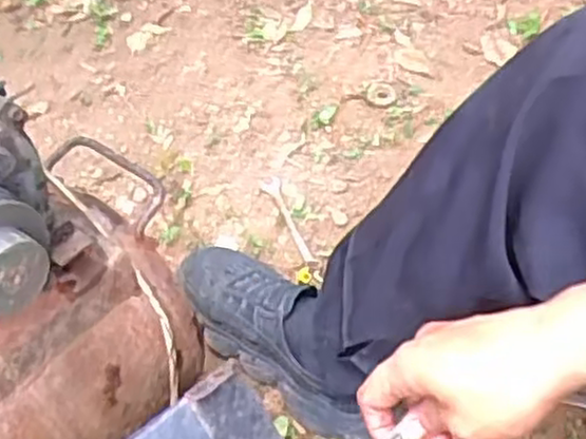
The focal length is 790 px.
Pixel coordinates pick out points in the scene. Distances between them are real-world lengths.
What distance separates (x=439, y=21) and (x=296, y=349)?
72.6 cm

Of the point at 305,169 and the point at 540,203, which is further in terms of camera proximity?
the point at 305,169

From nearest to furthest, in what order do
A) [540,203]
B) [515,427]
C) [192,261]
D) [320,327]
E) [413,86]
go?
[515,427], [540,203], [320,327], [192,261], [413,86]

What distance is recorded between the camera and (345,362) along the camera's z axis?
2.408 ft

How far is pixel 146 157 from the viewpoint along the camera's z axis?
1.113m

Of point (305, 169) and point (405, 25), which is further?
point (405, 25)

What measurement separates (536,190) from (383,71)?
746mm

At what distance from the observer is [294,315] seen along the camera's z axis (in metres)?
0.799

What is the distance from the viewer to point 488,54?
1241mm

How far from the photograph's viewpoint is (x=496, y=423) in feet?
1.435

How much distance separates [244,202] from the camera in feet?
3.466

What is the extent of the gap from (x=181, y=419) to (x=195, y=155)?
713 millimetres

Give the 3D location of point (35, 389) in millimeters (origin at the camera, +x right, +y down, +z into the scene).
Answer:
(-193, 127, 588)

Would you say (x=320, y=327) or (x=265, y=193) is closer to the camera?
(x=320, y=327)

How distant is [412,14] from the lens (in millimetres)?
1321

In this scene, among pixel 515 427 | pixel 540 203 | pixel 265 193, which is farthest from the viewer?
pixel 265 193

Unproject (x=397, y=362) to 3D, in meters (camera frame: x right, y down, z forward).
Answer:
(0.062, 0.085, 0.469)

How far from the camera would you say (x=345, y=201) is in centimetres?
105.0

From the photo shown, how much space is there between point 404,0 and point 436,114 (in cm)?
29.5

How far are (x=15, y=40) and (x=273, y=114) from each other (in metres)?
0.451

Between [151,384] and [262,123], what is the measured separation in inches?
22.63

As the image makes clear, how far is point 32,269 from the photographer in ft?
1.467

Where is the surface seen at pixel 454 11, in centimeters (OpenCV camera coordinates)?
(27.0, -34.9, 132.0)
